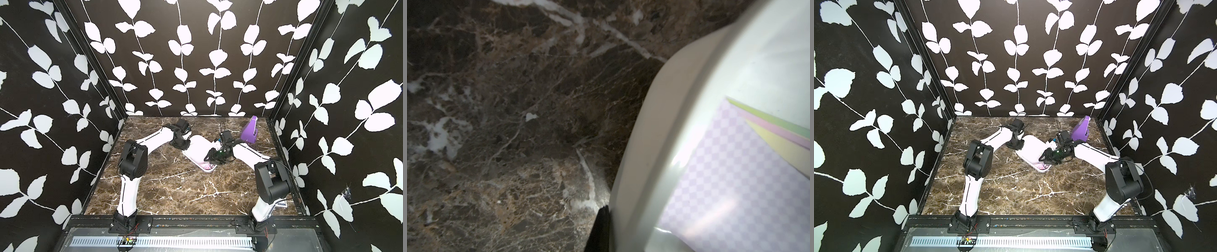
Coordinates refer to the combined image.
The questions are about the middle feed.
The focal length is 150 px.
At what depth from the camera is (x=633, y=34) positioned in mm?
108

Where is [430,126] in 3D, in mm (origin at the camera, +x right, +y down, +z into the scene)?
(-123, 1, 108)

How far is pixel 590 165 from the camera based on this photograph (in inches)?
4.86

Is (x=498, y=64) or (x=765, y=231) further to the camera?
(x=765, y=231)

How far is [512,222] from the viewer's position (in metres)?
0.127

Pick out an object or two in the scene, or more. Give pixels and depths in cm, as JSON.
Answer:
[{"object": "stickers", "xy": [739, 171], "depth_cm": 12.0}]

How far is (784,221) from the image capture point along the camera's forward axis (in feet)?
0.423

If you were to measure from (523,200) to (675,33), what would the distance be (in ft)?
0.545

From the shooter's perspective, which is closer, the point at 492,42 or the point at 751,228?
the point at 492,42

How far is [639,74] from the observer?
0.114 meters

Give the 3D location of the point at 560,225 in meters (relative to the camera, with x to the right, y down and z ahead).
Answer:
(-0.041, 0.079, 0.131)

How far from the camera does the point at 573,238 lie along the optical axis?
135mm

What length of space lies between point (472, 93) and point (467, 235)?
0.108 metres

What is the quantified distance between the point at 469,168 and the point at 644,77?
5.71 inches

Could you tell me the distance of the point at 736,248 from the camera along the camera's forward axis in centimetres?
13.0

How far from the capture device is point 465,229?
0.124m

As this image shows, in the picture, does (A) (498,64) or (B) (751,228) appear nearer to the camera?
(A) (498,64)
